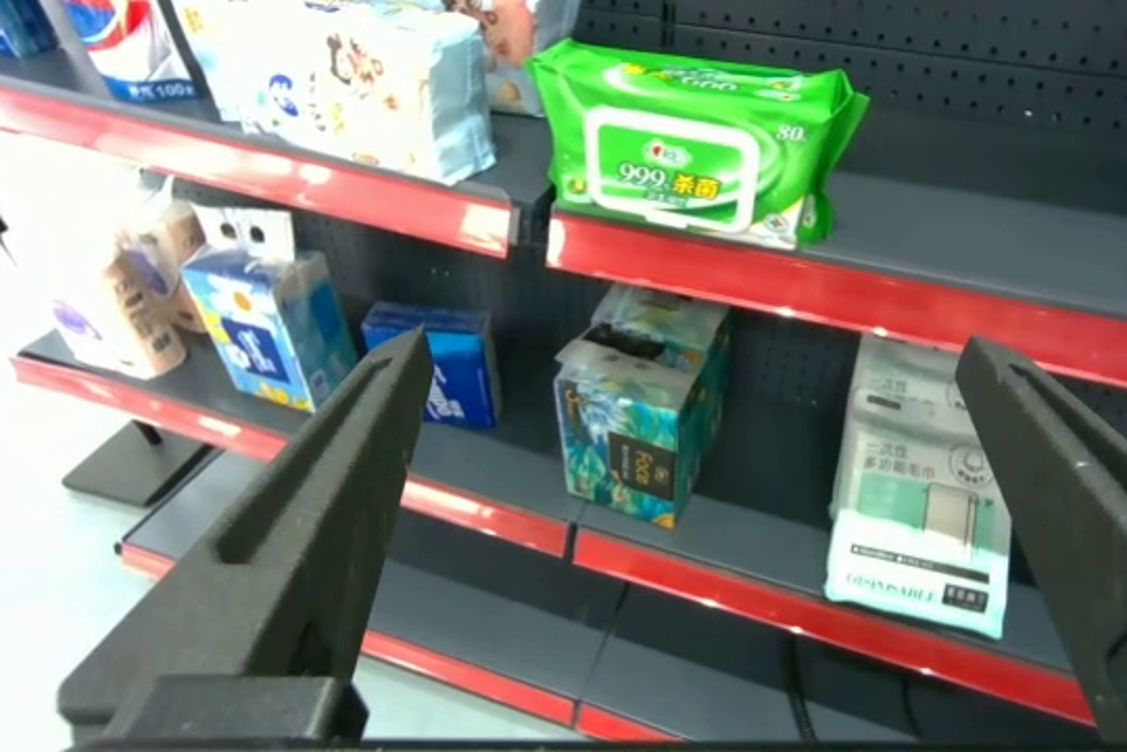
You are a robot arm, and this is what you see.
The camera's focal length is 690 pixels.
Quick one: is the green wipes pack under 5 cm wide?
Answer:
no
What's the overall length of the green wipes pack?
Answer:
about 18.7 cm
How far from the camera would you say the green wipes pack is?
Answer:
about 42.0 cm
